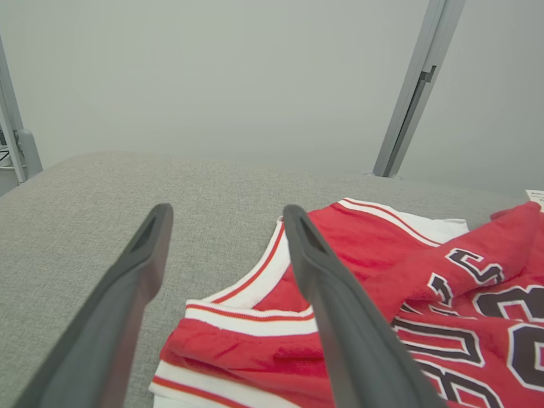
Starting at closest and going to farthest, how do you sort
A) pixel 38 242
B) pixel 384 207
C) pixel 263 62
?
pixel 38 242 → pixel 384 207 → pixel 263 62

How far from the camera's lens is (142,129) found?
709 millimetres

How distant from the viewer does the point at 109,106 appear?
0.680 metres

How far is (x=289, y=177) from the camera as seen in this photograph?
408 millimetres

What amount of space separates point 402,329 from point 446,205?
0.787ft

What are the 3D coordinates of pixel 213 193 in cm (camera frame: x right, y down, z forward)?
(-6.9, -1.2, 34.1)

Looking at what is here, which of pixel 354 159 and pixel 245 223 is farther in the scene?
pixel 354 159

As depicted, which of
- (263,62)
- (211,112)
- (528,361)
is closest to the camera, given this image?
(528,361)

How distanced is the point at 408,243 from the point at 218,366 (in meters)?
0.206

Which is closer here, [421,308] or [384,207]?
[421,308]

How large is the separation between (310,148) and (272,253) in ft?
1.653

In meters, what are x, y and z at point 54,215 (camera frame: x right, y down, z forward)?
(-0.226, 0.012, 0.276)

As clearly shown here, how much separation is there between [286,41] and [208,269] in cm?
54.0

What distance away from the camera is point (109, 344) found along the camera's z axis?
0.059 metres

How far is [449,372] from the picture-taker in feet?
0.617

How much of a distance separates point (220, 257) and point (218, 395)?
0.356 feet

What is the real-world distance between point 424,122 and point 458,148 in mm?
108

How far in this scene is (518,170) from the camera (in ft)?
2.427

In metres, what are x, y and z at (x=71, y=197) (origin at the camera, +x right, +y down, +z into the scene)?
(-0.230, -0.007, 0.307)

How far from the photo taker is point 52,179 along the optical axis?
0.343 meters

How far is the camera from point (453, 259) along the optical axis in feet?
0.730

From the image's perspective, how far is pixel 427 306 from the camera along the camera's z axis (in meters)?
0.217

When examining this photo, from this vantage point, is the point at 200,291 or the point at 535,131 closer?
the point at 200,291
